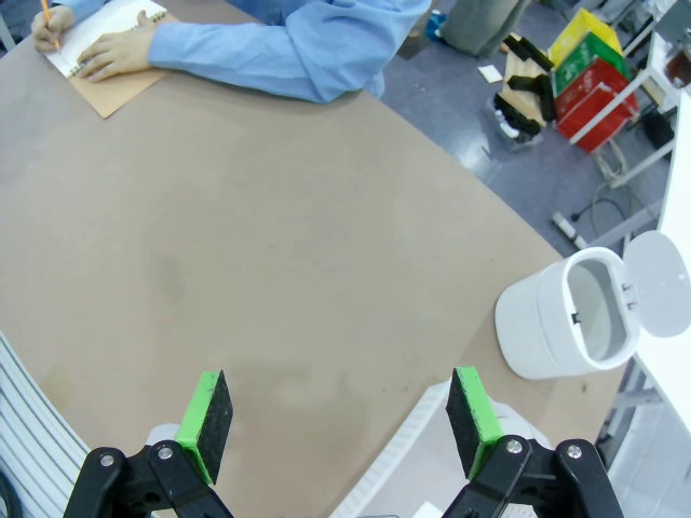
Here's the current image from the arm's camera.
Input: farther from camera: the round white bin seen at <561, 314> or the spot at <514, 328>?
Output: the spot at <514, 328>
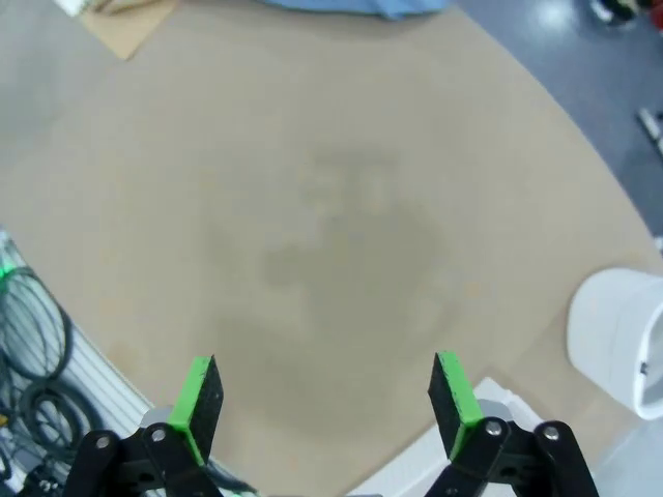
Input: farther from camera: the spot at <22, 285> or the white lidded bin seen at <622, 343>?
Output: the spot at <22, 285>
